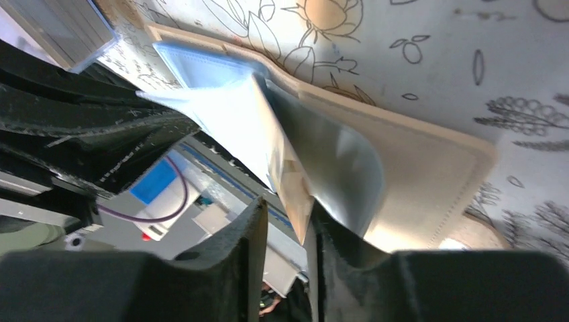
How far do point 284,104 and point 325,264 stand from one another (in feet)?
0.213

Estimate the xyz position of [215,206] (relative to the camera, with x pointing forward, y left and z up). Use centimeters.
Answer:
(69.5, 17.3, -10.2)

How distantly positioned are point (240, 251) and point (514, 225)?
0.084 meters

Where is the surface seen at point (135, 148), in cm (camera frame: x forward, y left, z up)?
(17.3, 9.1, 0.9)

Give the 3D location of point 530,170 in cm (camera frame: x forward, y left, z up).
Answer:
(7.1, -6.0, -0.1)

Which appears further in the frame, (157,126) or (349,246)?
(157,126)

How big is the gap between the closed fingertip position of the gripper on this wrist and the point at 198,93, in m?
0.071

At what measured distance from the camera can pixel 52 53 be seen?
0.184 meters

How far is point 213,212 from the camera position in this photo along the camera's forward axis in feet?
2.273

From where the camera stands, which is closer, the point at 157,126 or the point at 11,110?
the point at 11,110

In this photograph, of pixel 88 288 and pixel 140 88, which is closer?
pixel 88 288

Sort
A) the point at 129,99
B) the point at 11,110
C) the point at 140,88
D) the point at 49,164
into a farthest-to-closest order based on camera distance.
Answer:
the point at 140,88 > the point at 129,99 > the point at 49,164 > the point at 11,110

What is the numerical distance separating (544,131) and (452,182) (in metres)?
0.030

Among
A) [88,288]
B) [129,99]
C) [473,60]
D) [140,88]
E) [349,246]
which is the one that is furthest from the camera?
[140,88]

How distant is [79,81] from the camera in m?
0.148

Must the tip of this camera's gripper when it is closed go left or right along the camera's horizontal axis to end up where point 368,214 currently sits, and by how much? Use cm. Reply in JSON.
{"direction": "right", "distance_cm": 3.5}

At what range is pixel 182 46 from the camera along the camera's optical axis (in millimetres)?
140

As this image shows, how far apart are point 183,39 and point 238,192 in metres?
0.231

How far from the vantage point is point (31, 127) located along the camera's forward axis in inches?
4.55

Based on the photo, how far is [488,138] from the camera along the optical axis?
7.2cm

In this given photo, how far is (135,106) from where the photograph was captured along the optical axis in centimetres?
16.2

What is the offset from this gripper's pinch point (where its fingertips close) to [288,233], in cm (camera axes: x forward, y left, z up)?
(19.6, -0.3, -6.4)

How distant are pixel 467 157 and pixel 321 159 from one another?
56 mm

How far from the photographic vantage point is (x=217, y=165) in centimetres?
32.9

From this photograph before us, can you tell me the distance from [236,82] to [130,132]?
83 millimetres

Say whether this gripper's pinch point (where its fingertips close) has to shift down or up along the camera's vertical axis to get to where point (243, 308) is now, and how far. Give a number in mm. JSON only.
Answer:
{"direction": "down", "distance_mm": 21}

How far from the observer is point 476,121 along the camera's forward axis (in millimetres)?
71
